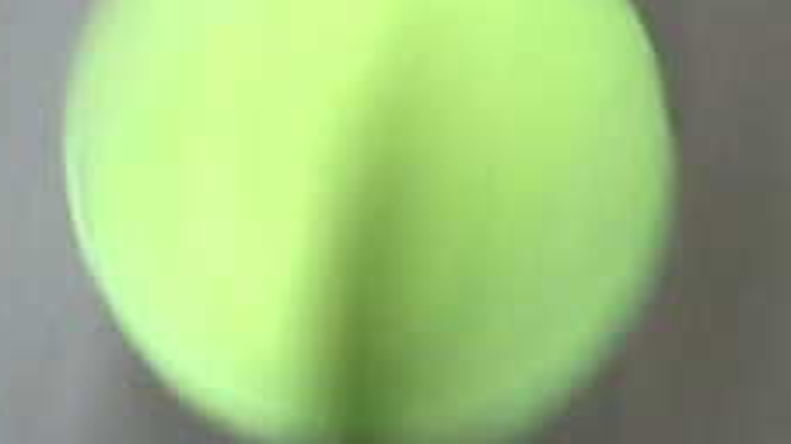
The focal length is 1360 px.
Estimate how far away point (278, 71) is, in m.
0.160
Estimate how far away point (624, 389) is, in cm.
17.2
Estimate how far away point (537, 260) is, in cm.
16.4
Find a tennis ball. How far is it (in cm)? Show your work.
Pixel: (369, 138)
Edge pixels: (64, 150), (673, 150)
Size in the image = 673 - 64 = 609 px
Physical size ≈ 7.6 cm
Distance = focal length * physical size / size in the image = 1360 * 7.6 / 609 = 17.0 cm
